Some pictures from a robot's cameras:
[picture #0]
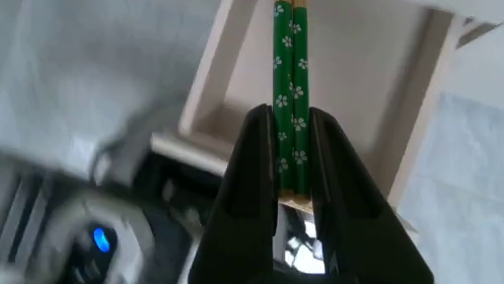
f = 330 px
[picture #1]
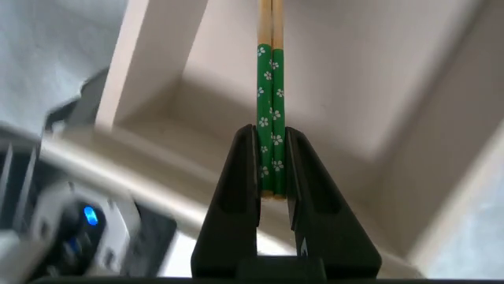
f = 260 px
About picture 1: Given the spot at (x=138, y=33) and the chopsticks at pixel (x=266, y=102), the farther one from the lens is the spot at (x=138, y=33).
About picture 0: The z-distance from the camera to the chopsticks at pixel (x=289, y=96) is 125 mm.
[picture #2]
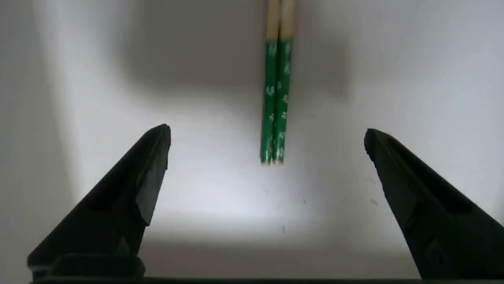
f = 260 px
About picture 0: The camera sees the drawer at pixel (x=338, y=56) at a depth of 626 mm.
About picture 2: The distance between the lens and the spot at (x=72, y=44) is 138 mm.
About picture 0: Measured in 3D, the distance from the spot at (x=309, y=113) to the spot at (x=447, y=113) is 967 mm.
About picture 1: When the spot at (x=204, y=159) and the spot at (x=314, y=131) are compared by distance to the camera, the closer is the spot at (x=204, y=159).
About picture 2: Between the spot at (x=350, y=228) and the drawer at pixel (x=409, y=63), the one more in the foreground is the drawer at pixel (x=409, y=63).
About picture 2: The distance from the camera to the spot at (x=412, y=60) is 151 mm.
